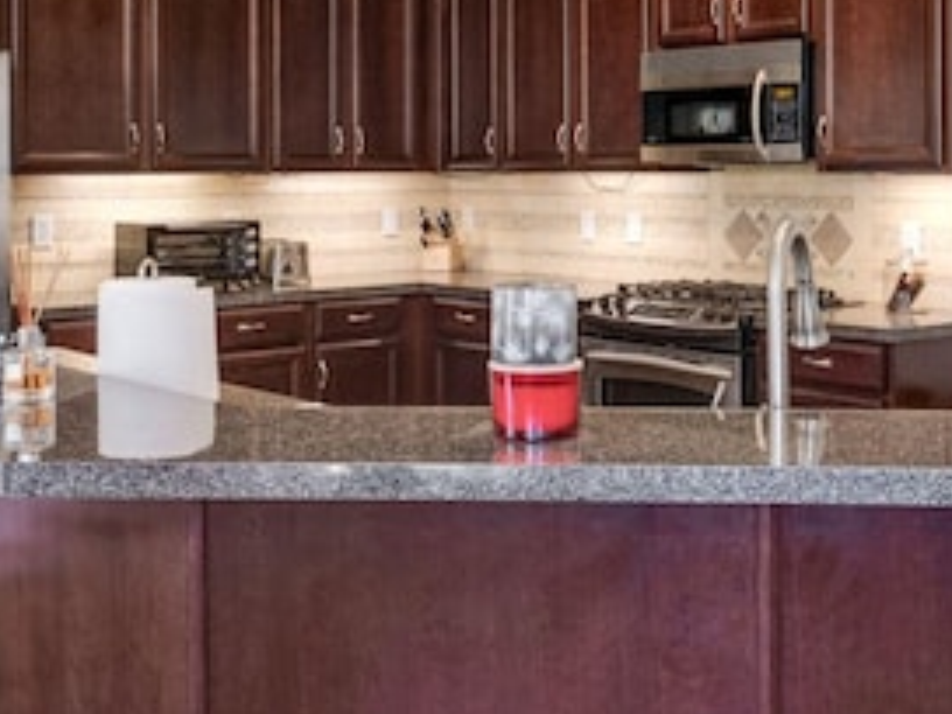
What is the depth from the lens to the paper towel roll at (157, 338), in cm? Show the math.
Edges: (96, 338), (218, 338)
Actual span parallel to the image plane ≈ 19.7 cm
Span in pixels = 218 − 96 = 122 px
Focal length ≈ 1540 px
Depth = focal length × actual span / span in pixels = 1540 × 19.7 / 122 = 248.7 cm
